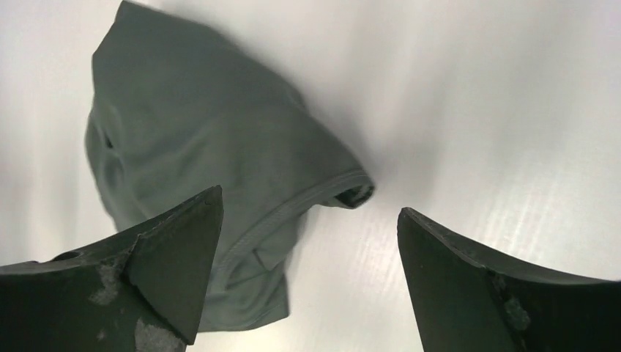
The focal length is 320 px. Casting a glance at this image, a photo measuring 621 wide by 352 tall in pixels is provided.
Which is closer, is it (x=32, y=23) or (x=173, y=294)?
(x=173, y=294)

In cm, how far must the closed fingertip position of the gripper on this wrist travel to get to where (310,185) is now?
7.0

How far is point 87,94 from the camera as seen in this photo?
33.1 centimetres

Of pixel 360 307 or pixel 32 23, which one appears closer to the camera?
pixel 360 307

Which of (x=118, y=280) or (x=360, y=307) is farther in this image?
(x=360, y=307)

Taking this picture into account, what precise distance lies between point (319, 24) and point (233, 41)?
76 millimetres

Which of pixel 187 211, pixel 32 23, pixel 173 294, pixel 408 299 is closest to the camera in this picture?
pixel 173 294

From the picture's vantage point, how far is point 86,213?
14.07 inches

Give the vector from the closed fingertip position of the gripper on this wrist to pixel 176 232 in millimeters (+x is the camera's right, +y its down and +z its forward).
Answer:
(-42, 2, -44)

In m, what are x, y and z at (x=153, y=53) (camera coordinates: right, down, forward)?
(-0.119, -0.092, 0.235)

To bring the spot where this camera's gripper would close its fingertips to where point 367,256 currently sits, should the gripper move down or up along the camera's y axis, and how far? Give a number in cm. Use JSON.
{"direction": "down", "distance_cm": 4.4}

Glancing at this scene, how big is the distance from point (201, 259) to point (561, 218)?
0.21 metres

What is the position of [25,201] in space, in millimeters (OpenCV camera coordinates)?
(-365, 31, 398)

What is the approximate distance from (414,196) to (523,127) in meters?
0.08

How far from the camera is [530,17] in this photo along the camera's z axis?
0.611 ft

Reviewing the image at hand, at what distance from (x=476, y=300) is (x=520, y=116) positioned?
162 millimetres

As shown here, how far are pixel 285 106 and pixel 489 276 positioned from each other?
0.17m

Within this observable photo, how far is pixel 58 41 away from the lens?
0.34m

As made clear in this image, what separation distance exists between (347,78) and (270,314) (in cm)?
20.8

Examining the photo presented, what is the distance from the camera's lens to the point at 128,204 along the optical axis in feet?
0.91

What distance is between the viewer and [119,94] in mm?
239

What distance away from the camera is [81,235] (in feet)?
1.20

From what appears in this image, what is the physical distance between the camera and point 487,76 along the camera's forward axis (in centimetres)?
19.8

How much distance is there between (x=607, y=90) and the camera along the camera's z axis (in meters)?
0.18

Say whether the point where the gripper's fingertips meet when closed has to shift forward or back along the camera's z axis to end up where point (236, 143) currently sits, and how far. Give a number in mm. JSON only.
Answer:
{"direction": "forward", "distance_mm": 70}

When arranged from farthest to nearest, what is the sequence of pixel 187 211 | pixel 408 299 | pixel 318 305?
pixel 318 305 → pixel 408 299 → pixel 187 211

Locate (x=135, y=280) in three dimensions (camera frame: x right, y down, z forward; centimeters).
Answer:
(-4.4, 2.6, 7.9)
